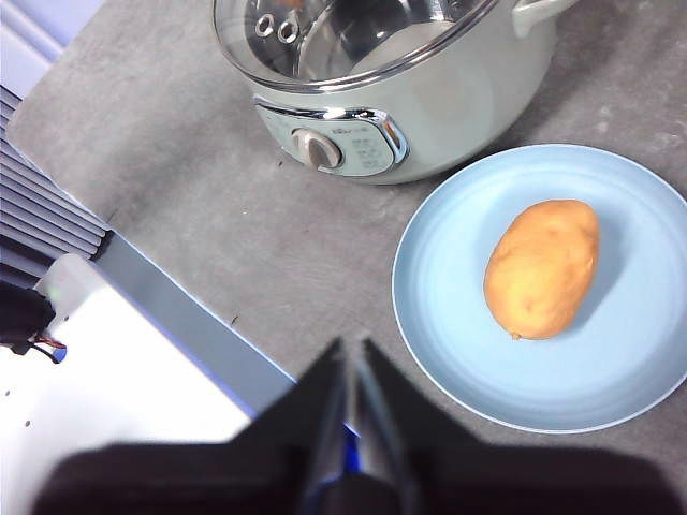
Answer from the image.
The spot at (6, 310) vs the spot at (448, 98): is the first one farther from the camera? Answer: Yes
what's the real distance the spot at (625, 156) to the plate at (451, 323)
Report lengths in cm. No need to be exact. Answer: 18 centimeters
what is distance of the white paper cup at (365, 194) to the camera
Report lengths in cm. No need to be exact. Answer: I can't find the white paper cup in this picture.
